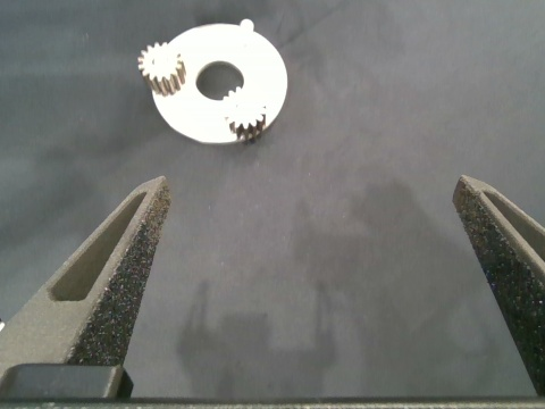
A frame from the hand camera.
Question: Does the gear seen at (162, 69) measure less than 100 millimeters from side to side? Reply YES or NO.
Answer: YES

